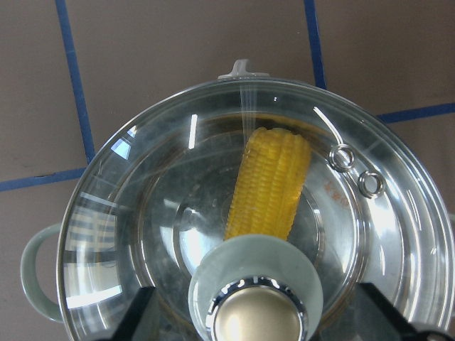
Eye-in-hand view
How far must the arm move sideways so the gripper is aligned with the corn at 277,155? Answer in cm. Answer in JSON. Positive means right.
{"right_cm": 2.2}
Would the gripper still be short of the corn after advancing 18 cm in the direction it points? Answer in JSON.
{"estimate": false}
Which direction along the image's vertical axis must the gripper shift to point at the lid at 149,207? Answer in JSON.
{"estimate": "up"}
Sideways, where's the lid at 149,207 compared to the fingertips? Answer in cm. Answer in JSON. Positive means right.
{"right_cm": -7.5}
